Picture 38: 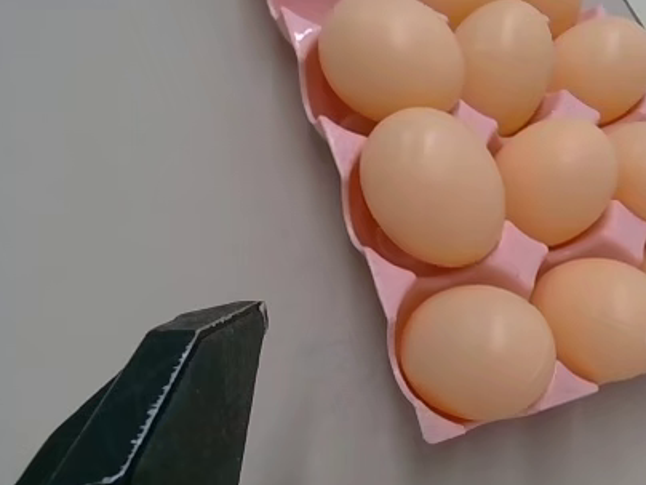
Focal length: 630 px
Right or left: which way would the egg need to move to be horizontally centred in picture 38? left
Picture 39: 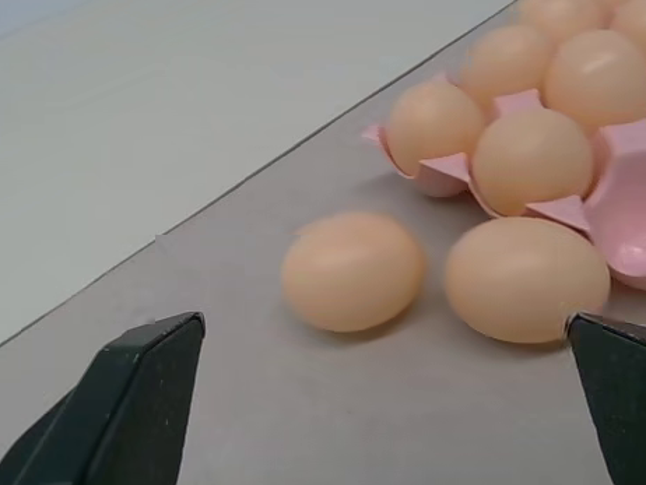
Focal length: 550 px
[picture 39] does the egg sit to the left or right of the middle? right
